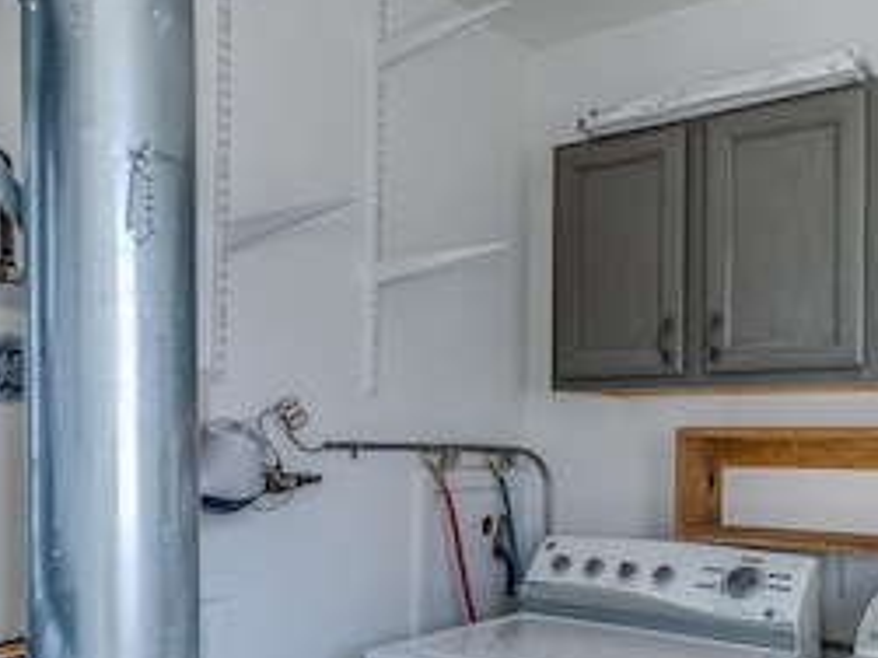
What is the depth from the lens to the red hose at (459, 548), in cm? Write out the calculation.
Edges: (442, 470), (472, 624)
Physical size across the line of sight ≈ 41.3 cm
Apparent size = √((472 − 442)² + (624 − 470)²) = 157 px
Focal length ≈ 940 px
Depth = focal length × physical size / apparent size = 940 × 41.3 / 157 = 247.3 cm
